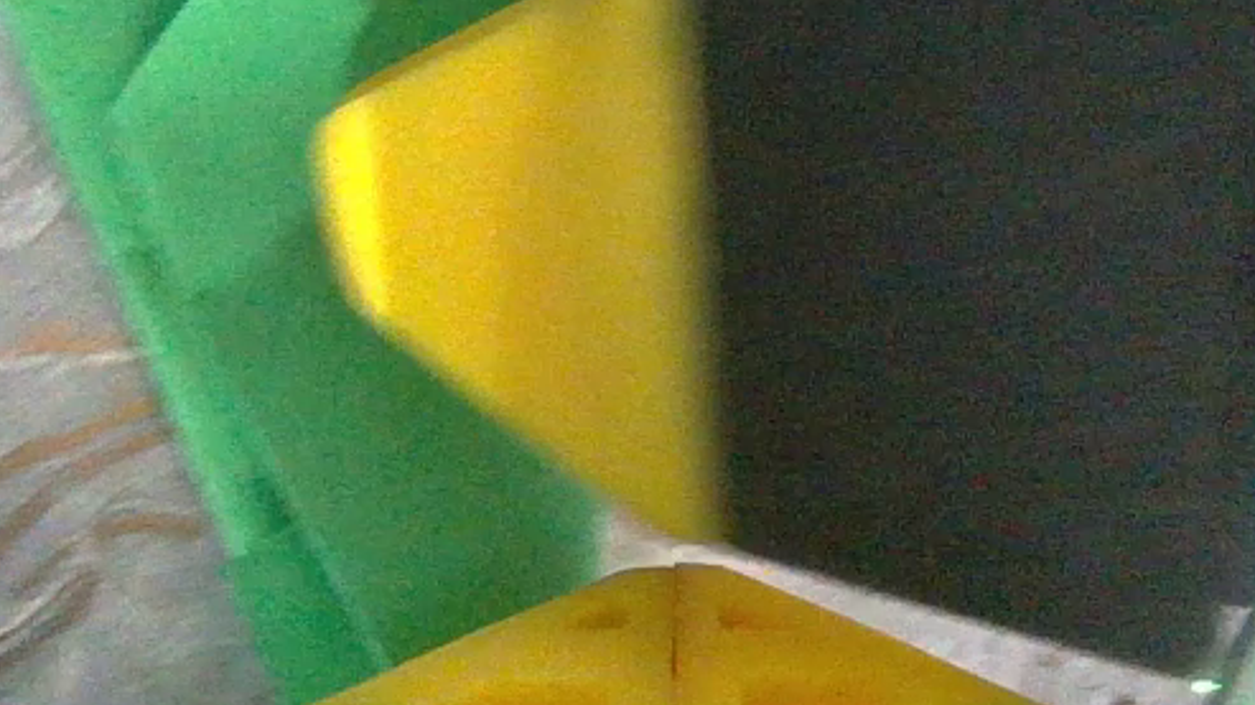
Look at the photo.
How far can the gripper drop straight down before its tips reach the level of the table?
0.021 m
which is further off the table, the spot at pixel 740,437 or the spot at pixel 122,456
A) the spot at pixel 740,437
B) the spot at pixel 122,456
A) the spot at pixel 740,437
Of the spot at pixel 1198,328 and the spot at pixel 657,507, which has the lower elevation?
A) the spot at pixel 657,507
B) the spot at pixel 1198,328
A) the spot at pixel 657,507
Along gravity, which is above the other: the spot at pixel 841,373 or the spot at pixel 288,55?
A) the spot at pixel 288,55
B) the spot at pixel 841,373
B) the spot at pixel 841,373
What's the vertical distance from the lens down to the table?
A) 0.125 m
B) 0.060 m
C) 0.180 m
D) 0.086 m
D) 0.086 m
